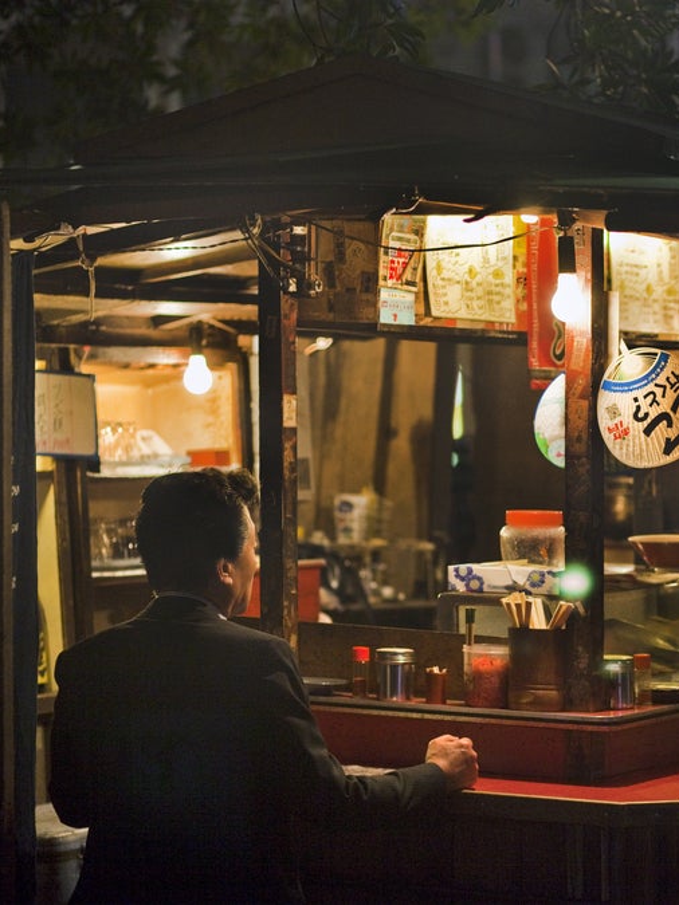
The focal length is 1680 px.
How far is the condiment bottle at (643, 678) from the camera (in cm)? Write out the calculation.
Opposite edges: (642, 652), (645, 704)
Physical size ≈ 19.9 cm
Apparent size = √((645 − 642)² + (704 − 652)²) = 52 px
Distance = focal length × physical size / apparent size = 1680 × 19.9 / 52 = 642.9 cm
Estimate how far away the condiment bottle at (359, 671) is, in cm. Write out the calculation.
Opposite edges: (361, 645), (360, 697)
Physical size ≈ 20.8 cm
Apparent size = √((361 − 360)² + (697 − 645)²) = 52 px
Distance = focal length × physical size / apparent size = 1680 × 20.8 / 52 = 672.0 cm
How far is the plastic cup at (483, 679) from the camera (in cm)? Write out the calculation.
Opposite edges: (485, 643), (485, 708)
Physical size ≈ 24.2 cm
Apparent size = 708 − 643 = 65 px
Distance = focal length × physical size / apparent size = 1680 × 24.2 / 65 = 625.5 cm
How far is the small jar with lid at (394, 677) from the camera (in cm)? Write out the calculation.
Opposite edges: (394, 647), (394, 701)
Physical size ≈ 21.2 cm
Apparent size = 701 − 647 = 54 px
Distance = focal length × physical size / apparent size = 1680 × 21.2 / 54 = 659.6 cm
